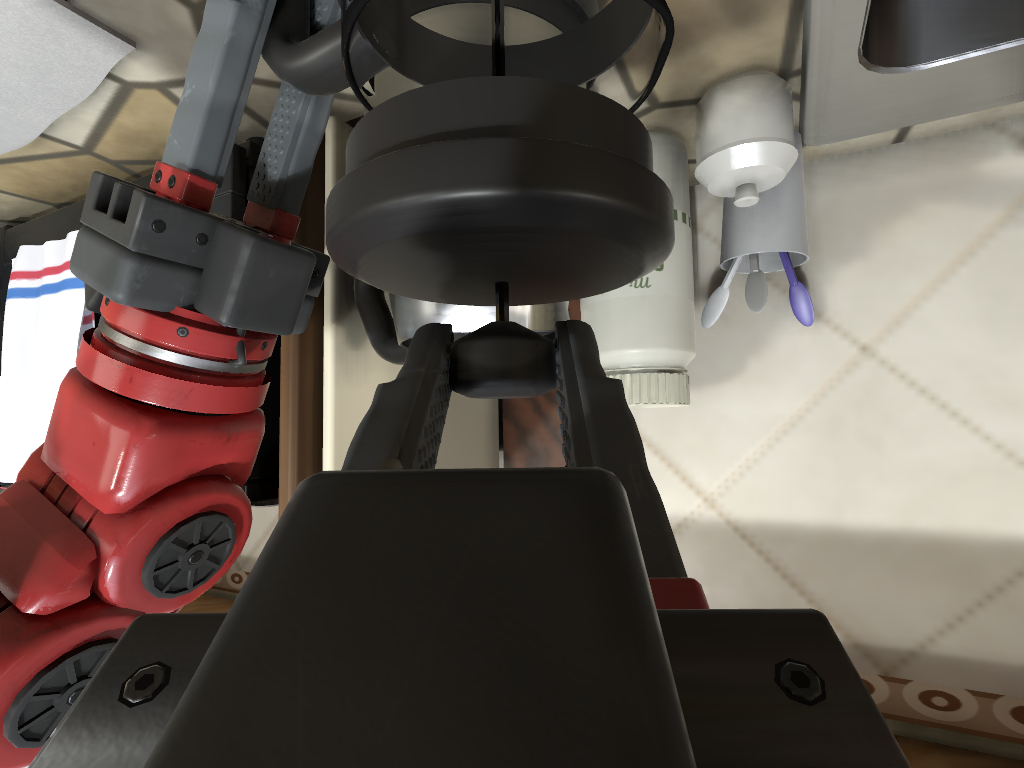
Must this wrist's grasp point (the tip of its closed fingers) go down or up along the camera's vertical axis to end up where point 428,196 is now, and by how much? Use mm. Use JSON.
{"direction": "up", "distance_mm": 27}

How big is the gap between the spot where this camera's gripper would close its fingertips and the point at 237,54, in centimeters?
14.5

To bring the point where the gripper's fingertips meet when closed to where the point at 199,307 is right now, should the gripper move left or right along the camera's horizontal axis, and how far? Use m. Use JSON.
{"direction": "left", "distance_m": 0.114}

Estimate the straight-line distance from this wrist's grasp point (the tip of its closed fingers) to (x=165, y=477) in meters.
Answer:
0.15

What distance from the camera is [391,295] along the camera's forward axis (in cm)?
34.8

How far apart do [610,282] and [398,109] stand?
0.08 metres

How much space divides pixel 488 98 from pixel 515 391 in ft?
0.23

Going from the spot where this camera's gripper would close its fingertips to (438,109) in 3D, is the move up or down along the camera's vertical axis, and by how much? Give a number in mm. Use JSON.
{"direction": "up", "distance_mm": 48}

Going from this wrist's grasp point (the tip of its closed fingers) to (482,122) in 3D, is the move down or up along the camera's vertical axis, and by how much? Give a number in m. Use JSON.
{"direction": "up", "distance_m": 0.044}

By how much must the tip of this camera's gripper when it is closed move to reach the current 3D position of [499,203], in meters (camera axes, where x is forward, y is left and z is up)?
(-0.057, 0.000, 0.026)

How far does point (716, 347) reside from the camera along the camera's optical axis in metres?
0.61

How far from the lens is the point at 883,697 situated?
1.707 feet

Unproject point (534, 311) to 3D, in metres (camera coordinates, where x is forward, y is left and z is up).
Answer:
(0.320, -0.013, 0.043)

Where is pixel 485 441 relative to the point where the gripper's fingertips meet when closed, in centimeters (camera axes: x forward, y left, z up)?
(49.1, 3.0, -8.3)

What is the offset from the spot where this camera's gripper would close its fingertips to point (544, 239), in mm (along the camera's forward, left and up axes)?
(-43, -10, 22)

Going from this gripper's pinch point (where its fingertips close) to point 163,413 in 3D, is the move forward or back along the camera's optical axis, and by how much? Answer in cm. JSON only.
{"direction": "forward", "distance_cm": 3.5}

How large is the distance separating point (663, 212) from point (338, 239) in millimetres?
80

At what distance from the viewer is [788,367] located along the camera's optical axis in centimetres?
57.5

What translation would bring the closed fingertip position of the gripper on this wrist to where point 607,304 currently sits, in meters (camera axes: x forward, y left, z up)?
(0.335, -0.092, 0.063)

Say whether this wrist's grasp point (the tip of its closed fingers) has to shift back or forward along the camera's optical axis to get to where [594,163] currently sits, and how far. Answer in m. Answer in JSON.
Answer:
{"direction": "back", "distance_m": 0.054}
